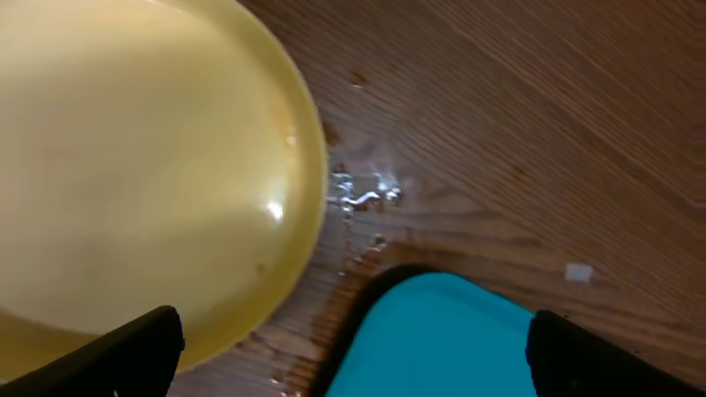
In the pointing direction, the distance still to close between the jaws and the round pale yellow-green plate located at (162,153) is 96 millimetres.
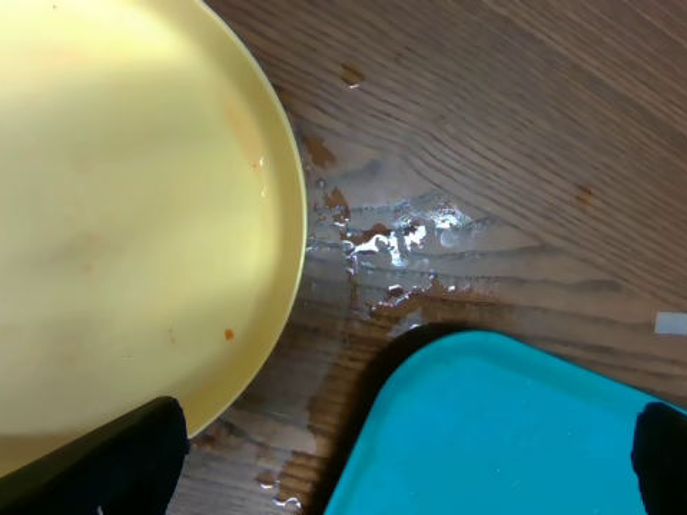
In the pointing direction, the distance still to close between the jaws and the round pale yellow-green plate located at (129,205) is 92 millimetres.
